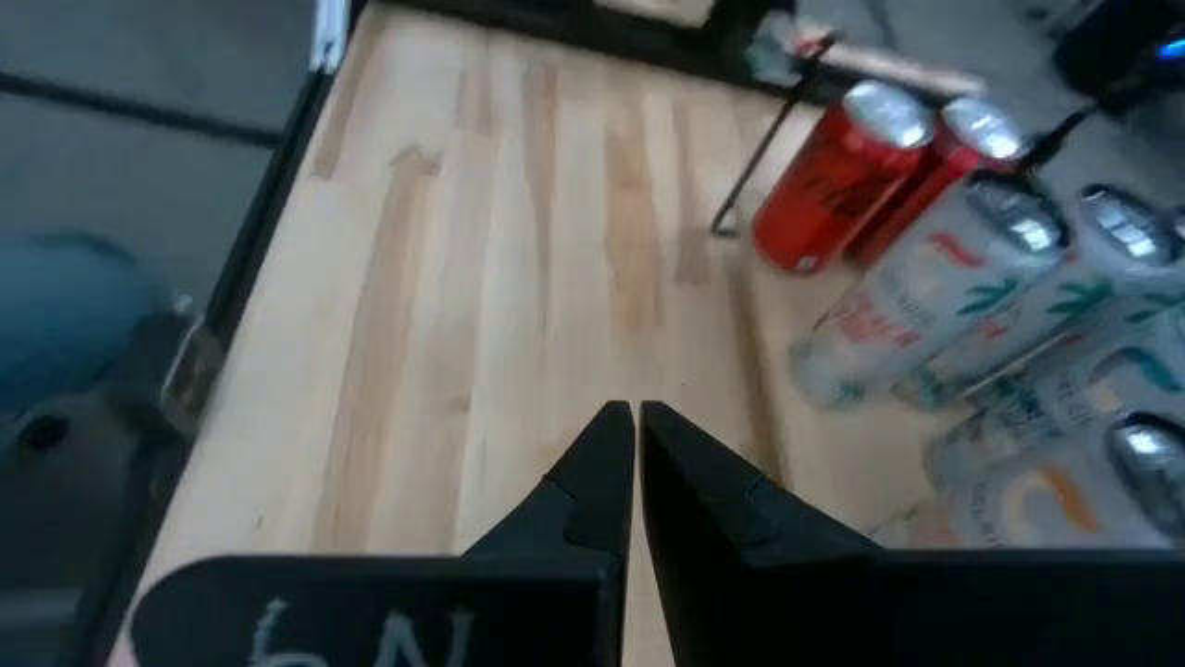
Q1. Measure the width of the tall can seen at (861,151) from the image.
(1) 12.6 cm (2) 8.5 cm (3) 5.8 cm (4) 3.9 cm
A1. 3

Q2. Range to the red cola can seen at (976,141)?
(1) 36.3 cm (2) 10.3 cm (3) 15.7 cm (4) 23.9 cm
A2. 1

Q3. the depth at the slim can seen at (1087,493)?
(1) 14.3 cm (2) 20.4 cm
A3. 2

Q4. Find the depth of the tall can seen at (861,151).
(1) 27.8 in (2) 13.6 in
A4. 2

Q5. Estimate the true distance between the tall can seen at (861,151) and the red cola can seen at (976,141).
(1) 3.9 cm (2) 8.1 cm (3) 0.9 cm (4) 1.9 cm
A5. 2

